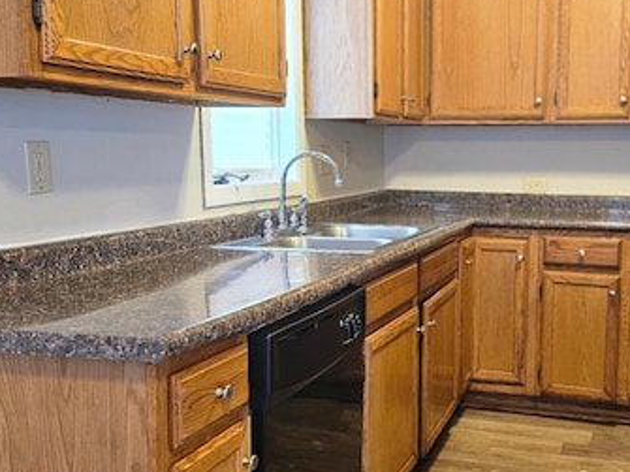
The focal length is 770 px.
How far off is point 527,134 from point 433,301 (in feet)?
4.96

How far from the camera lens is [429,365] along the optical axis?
2.85 metres

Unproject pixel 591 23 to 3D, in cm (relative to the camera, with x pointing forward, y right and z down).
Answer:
(351, 130, -100)

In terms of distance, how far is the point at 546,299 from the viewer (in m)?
3.43

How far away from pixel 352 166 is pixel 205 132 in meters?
1.38

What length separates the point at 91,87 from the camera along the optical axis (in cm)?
169

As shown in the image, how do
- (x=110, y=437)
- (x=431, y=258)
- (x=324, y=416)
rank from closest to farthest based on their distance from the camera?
(x=110, y=437) → (x=324, y=416) → (x=431, y=258)

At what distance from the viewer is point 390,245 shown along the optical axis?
8.02 feet

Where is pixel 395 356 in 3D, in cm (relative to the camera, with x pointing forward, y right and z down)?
(244, 26, 38)

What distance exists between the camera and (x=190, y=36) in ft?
6.10

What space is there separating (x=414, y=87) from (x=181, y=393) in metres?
2.64

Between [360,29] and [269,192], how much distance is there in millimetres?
801

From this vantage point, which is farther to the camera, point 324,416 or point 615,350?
point 615,350

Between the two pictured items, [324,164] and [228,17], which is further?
[324,164]

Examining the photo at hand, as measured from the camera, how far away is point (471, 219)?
3.45m

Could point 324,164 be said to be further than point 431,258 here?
Yes

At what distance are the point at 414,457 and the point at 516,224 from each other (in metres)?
1.23

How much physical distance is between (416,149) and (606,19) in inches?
47.0

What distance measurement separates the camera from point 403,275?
2.48m

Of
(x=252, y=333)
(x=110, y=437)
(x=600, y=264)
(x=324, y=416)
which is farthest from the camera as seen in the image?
(x=600, y=264)

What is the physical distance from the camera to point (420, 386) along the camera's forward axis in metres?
2.74

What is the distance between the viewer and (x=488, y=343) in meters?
3.56

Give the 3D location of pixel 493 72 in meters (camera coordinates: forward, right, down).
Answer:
(3.73, 0.88, -0.81)
